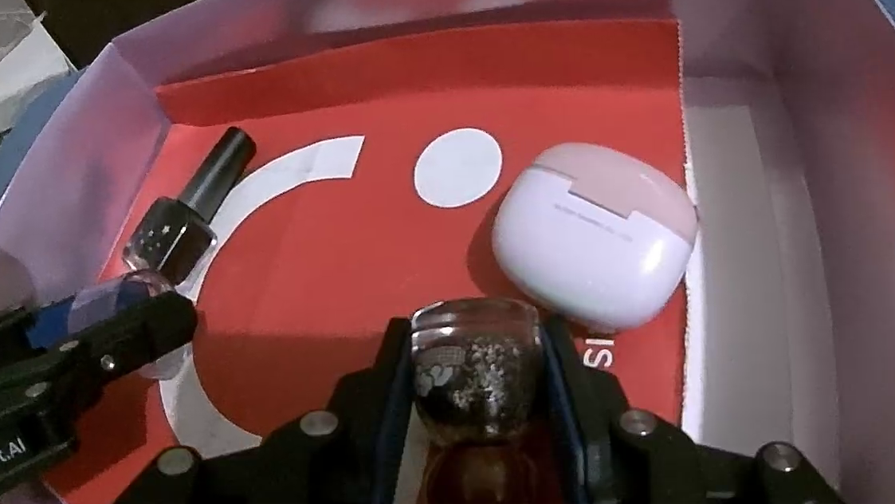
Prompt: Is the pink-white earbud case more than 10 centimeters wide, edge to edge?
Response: no

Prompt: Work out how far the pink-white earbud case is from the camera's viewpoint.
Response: 11 centimeters

